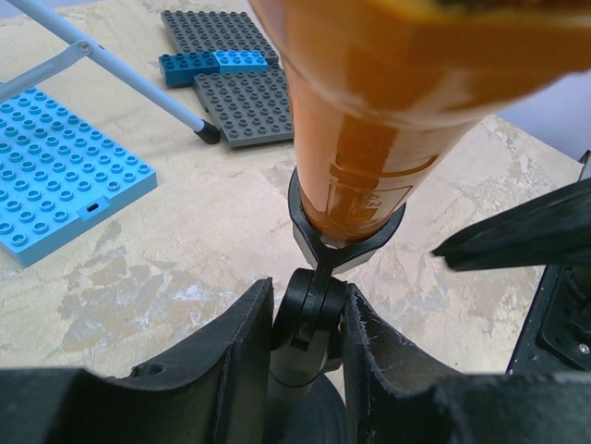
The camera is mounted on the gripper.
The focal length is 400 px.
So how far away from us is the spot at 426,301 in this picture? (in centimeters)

35.3 cm

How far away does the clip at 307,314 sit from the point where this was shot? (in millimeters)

123 mm

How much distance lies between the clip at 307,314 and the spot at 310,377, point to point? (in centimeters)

3.3 cm

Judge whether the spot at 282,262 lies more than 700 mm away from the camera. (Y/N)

N

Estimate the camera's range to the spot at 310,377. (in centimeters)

14.2 cm

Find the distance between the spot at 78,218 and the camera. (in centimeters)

33.0 cm

